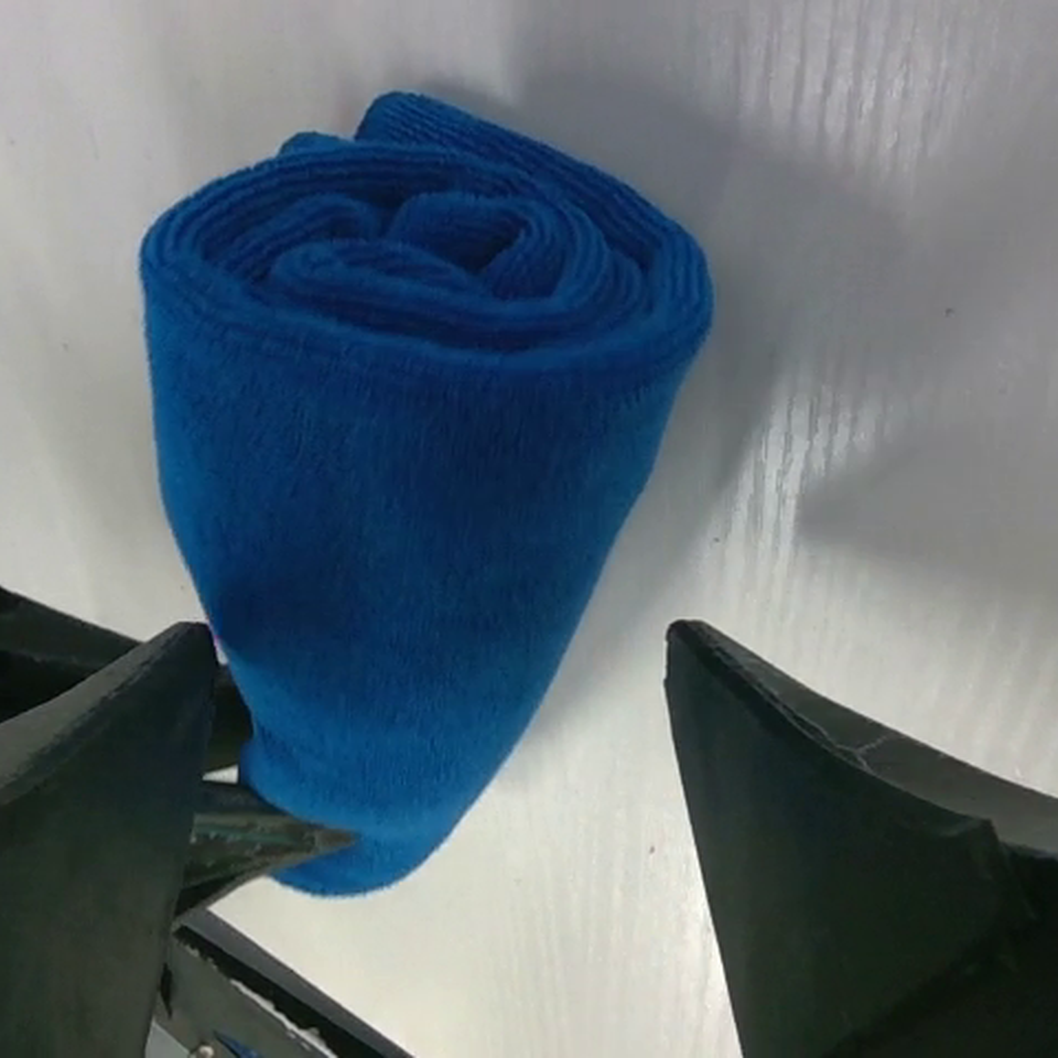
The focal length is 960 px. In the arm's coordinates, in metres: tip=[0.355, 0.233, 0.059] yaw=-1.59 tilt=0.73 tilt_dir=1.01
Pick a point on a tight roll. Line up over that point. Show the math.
Tight roll: at (422, 488)
Going straight down, the gripper lands at: (436, 639)
Gap right in the image ≈ 0.004 m
Gap up in the image ≈ 0.031 m
Image right, in the arm's axes = (cos(yaw), sin(yaw)) = (cos(-1.59), sin(-1.59)) = (-0.019, -1.000)
Image up, in the arm's axes = (-sin(yaw), cos(yaw)) = (1.000, -0.019)
Move = gap right * image right + gap up * image up = 0.004 * (-0.019, -1.000) + 0.031 * (1.000, -0.019) = (0.031, -0.005) m
New position = tip + move = (0.355, 0.233) + (0.031, -0.005) = (0.386, 0.228) m
Distance to move = sqrt(0.031^2 + (-0.005)^2) = 0.031 m
Lined up to begin with (within 0.02 m)? 0.031 >= 0.02, so no
